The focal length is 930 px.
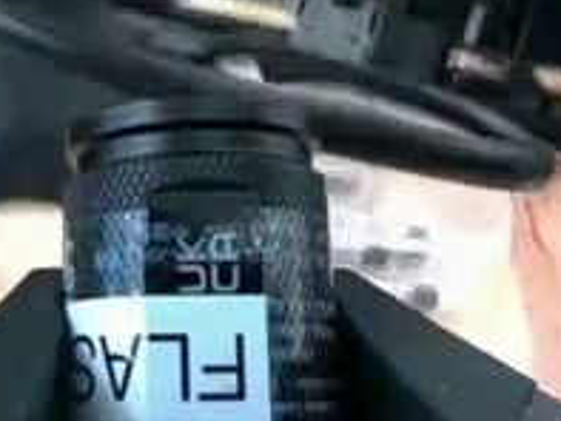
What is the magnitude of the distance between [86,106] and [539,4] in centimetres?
93.2

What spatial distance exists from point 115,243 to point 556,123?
1.861ft

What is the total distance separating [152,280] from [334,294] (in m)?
0.023

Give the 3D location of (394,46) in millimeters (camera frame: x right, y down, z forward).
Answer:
(70, -105, 608)

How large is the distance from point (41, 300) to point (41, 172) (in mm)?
132

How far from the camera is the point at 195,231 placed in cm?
8.6

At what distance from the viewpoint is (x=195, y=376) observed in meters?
0.083

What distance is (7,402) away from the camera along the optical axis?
0.071 meters

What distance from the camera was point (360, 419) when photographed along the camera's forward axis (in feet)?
0.299

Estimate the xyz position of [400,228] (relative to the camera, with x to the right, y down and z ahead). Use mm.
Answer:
(57, 9, 484)

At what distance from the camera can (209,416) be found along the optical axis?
83mm

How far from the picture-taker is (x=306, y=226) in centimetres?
9.2

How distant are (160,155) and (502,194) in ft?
1.571

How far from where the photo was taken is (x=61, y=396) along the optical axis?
8.6 centimetres

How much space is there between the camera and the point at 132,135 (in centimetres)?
8.9

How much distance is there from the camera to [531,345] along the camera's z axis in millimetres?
421

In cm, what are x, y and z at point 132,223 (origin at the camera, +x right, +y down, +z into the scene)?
(-1.4, 0.1, 8.6)
